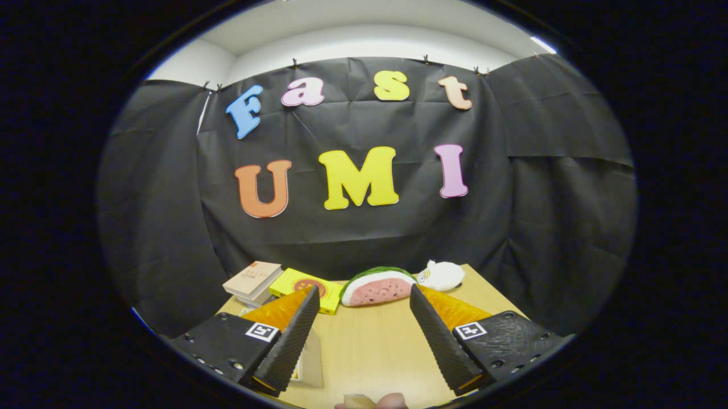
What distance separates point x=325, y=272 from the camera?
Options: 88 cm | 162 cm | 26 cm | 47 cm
88 cm
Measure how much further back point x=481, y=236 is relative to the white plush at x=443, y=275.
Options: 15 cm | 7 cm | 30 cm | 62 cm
30 cm
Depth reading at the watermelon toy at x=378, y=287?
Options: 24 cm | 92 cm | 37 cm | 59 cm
59 cm
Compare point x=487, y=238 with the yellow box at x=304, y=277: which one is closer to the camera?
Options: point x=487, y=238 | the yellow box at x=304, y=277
the yellow box at x=304, y=277
